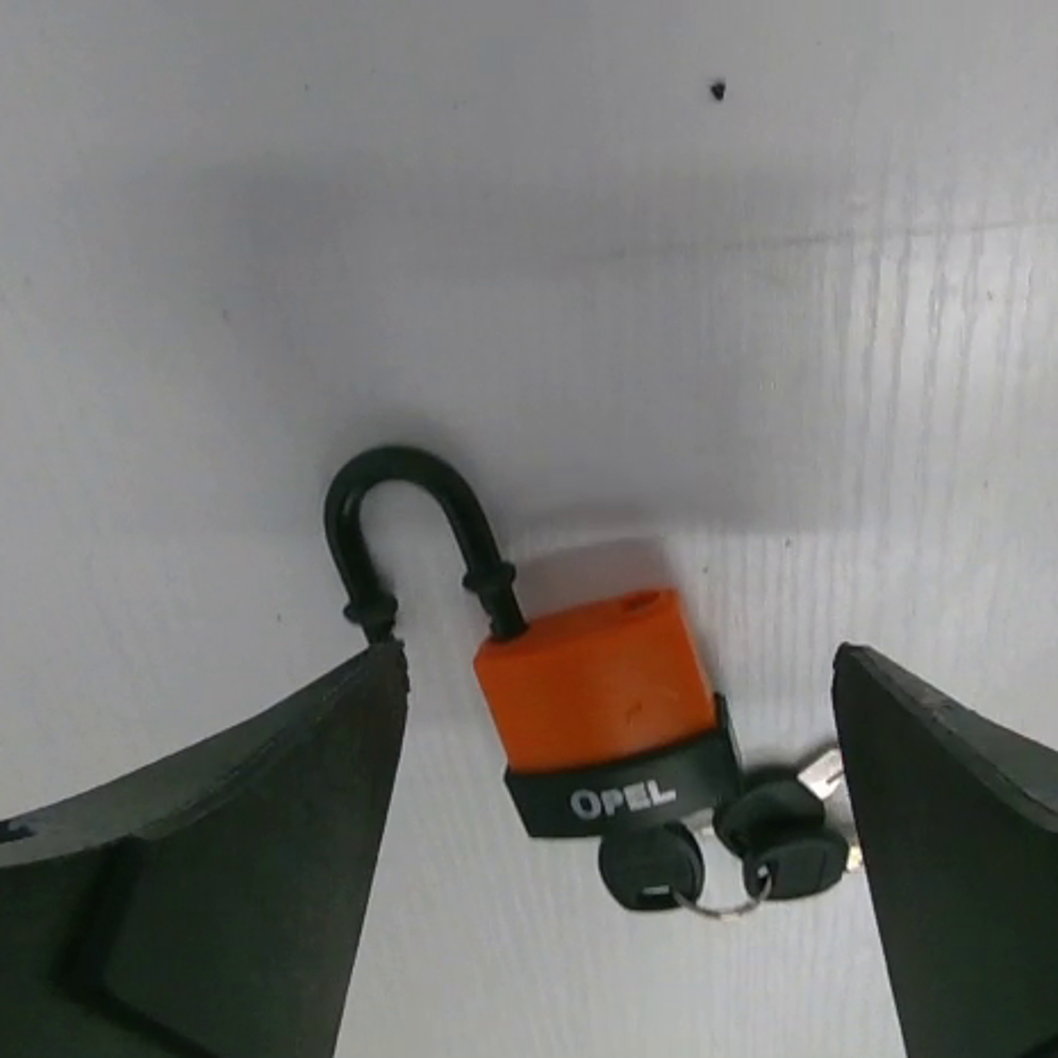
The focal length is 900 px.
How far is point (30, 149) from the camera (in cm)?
14.6
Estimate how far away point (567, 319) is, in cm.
15.6
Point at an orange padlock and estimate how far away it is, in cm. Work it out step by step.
Location: (610, 717)
Opposite edges: (381, 448), (689, 814)
Apparent span = sqrt((689 - 381)^2 + (814 - 448)^2) = 478 px
Actual span: about 9.2 cm
Depth = focal length * actual span / apparent span = 900 * 9.2 / 478 = 17.3 cm
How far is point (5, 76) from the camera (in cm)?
14.2
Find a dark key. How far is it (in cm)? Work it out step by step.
Location: (651, 865)
Opposite edges: (600, 877), (701, 861)
Apparent span = sqrt((701 - 600)^2 + (877 - 861)^2) = 102 px
Actual span: about 2.2 cm
Depth = focal length * actual span / apparent span = 900 * 2.2 / 102 = 19.4 cm
